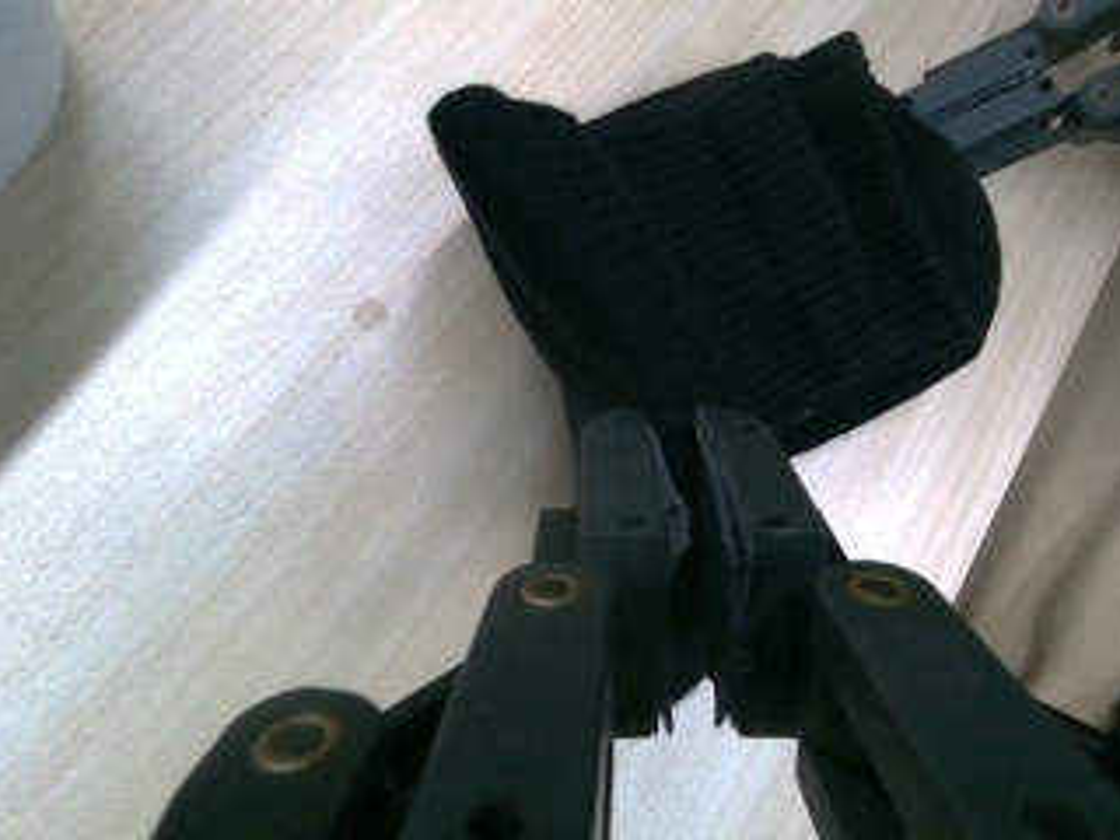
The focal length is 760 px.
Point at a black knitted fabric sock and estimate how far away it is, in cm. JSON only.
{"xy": [736, 232], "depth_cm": 14.4}
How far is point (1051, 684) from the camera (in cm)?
30.1
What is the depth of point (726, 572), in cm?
8.0
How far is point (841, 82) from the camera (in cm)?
15.5
